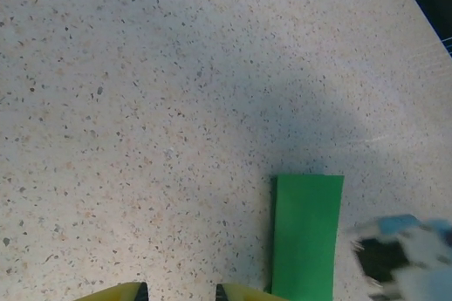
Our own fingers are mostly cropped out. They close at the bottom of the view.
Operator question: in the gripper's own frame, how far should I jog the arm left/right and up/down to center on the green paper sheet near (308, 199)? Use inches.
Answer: 4.6 in to the right and 3.6 in down
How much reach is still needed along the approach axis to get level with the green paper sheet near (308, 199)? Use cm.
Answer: 20.8 cm
